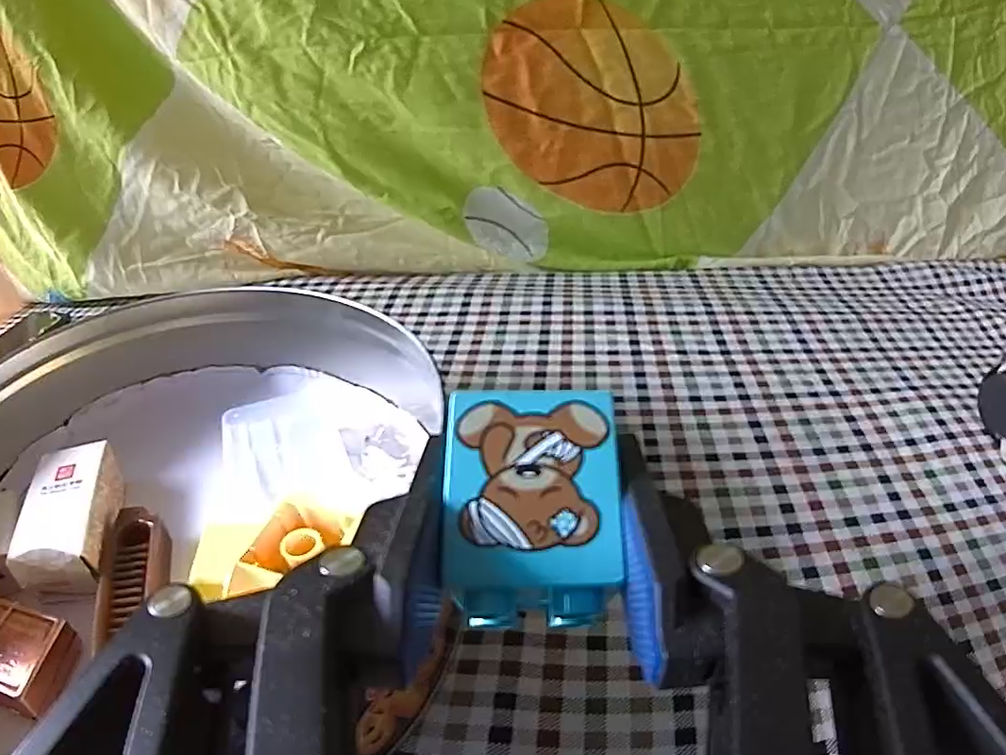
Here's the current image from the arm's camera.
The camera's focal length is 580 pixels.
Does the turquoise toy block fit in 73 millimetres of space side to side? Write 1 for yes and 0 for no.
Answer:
1
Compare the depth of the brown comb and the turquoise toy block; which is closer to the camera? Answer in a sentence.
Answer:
Between the brown comb and the turquoise toy block, the one closer to the camera is the turquoise toy block.
